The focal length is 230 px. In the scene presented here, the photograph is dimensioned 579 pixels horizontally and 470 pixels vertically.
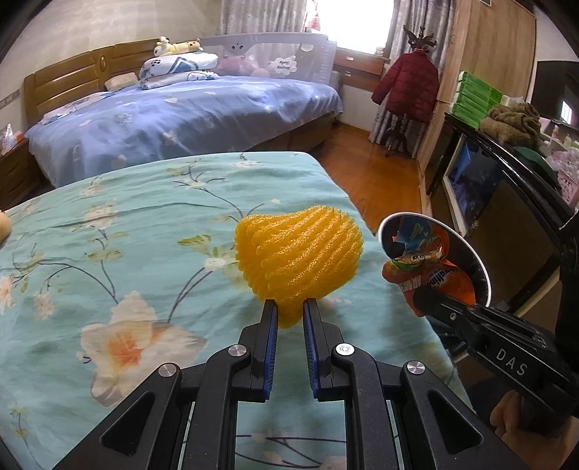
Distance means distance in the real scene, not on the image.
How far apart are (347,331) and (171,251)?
18.1cm

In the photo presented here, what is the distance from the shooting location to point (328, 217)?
0.153 meters

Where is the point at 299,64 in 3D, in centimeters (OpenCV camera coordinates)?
(7.9, -140.2, 157.6)

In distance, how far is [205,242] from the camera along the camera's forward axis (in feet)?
0.758

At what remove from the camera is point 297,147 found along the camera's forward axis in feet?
4.306

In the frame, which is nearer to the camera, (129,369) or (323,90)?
(129,369)

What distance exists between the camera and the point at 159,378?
57mm

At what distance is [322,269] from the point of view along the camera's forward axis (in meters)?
0.131

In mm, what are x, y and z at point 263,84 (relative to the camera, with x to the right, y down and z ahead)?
(-119, -688, 919)

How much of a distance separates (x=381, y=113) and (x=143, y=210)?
234.7cm

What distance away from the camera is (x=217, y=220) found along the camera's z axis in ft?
0.842

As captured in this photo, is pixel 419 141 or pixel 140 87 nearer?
pixel 140 87

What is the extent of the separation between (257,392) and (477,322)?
0.136 meters

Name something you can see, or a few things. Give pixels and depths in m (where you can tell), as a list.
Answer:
- dark cabinet (512, 200)
- teal flowered bedspread (99, 253): 0.200 m
- red jacket (410, 84): 1.500 m
- blue-covered bed (182, 114): 0.522 m
- yellow foam fruit net (298, 258)

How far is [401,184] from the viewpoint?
1.588 meters

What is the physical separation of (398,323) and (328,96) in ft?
5.240

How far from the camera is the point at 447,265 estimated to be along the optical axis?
0.514ft
